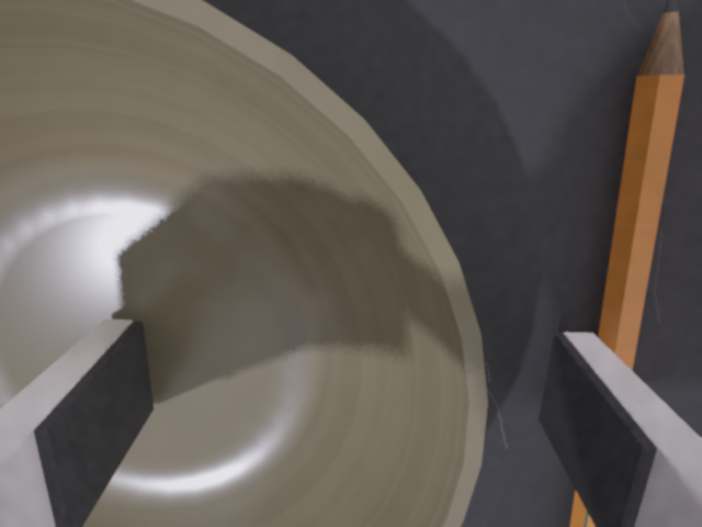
What direction, left or right, puts the gripper in line with the pencil?
right
How far must the jaws travel forward to reach the level of the spot at (592, 223), in cm? Just the number.
0.7
In the wrist cam, what up/down offset separates the end effector's pointing axis from the pencil, in cm? Just the number. Positive means up.
4.0
Wrist camera view: which way, up or down, to aim the gripper at the bowl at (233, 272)?
up
How far in front of the tool tip does the spot at (663, 318) sit along the approach axis, ignoring sideways offset, in cm? Just the number.
0.6
Move the jaws to point at the spot at (562, 58): how far each way, in cm? Just the number. Positive means left and up.
(-4.1, 6.5)
From the wrist camera, does the bowl show up left or right of the gripper?
left
Determine whether the gripper is lined up with the spot at (592, 223) to a tolerance of 3 cm.
no
